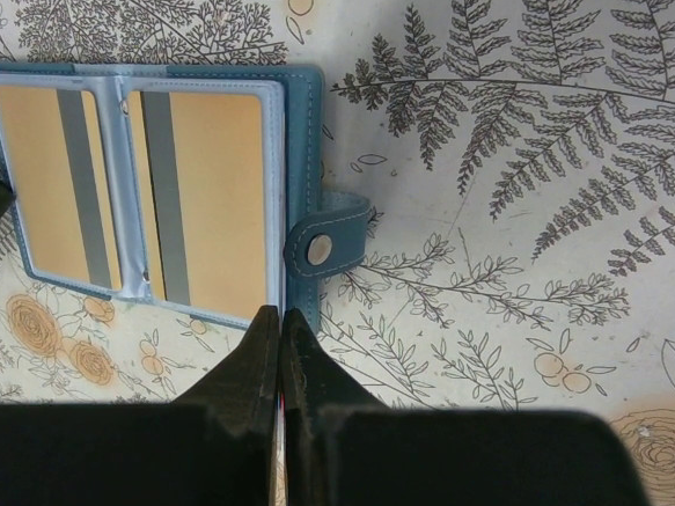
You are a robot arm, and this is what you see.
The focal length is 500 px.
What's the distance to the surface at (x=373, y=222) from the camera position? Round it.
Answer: ~18 cm
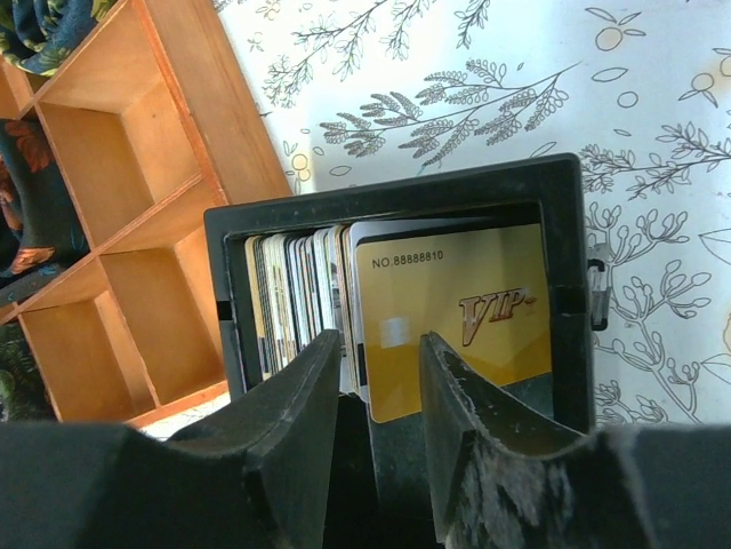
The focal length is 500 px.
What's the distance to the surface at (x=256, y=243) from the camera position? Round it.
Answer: ~17 cm
